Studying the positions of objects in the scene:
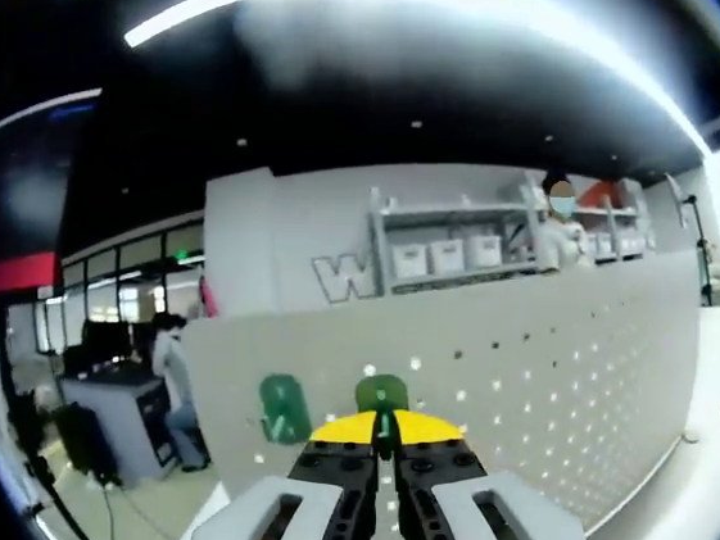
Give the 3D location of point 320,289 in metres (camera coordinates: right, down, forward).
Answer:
(-0.390, 0.186, 2.644)

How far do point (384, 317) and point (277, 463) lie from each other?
11.4 centimetres

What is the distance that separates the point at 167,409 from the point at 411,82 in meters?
2.94

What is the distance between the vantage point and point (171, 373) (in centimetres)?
142.6

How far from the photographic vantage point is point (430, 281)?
81.64 inches

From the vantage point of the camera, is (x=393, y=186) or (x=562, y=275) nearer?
(x=562, y=275)

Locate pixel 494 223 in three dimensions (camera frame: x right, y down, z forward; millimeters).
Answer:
(1468, -524, 2707)

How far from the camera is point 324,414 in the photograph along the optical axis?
5.38 inches

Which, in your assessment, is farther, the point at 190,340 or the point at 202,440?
the point at 202,440

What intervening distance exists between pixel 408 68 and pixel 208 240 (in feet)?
7.71

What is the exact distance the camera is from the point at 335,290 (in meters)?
2.65

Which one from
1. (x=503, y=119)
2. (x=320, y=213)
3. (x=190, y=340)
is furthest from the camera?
(x=320, y=213)

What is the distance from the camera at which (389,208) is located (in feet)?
6.93

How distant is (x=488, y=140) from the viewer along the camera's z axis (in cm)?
238.1

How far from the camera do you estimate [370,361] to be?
0.14 m

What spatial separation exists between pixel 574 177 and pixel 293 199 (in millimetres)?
3814

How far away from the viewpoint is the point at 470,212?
228.6 centimetres

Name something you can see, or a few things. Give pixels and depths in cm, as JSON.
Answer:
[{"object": "green hook", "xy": [381, 394], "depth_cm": 11.6}, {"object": "white perforated mounting plate", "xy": [543, 355], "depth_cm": 14.8}]
